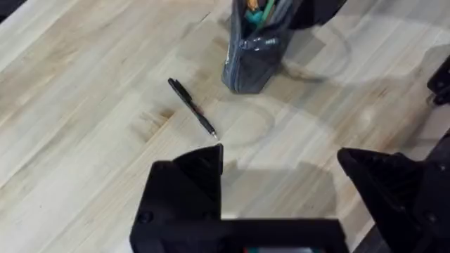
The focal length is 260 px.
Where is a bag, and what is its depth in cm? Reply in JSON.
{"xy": [256, 52], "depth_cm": 38.2}
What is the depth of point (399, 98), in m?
0.425
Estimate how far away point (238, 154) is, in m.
0.428
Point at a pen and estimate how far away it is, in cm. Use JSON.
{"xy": [191, 106], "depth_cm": 44.7}
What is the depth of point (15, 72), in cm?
48.8
